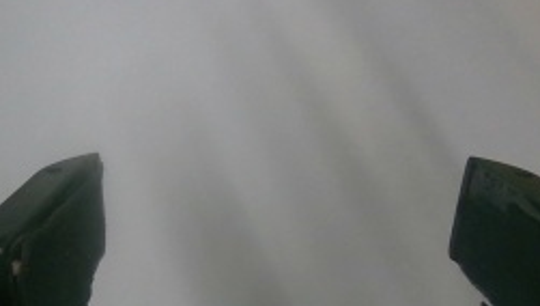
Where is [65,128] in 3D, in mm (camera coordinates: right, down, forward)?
(-91, -11, 201)

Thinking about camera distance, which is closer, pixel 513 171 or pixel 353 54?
pixel 513 171

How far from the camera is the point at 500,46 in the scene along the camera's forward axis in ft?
0.79

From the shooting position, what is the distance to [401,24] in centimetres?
23.8

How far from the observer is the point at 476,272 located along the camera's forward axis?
3.55 inches

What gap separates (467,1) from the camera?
0.811 feet

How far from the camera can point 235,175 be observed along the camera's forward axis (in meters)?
0.20

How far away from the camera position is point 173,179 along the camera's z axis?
19.9cm

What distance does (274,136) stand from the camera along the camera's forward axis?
0.21 metres

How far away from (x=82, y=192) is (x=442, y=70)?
19.5cm

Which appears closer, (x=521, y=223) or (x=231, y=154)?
(x=521, y=223)

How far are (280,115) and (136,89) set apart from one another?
6.7 centimetres

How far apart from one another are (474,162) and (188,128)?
0.455 ft

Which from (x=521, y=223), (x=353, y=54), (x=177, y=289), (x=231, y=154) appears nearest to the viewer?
(x=521, y=223)

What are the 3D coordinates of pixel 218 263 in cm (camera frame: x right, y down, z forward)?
(-2.1, 4.5, 18.9)

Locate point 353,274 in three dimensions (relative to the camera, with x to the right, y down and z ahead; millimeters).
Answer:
(34, 50, 194)

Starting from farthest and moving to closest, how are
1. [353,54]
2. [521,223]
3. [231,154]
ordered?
[353,54]
[231,154]
[521,223]

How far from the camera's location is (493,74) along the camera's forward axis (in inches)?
9.22

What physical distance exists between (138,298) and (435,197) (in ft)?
0.43

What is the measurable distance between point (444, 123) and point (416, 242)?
0.190 feet

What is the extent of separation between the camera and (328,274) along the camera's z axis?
193 mm

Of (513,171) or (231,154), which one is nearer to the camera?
(513,171)

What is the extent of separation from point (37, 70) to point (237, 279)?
132mm
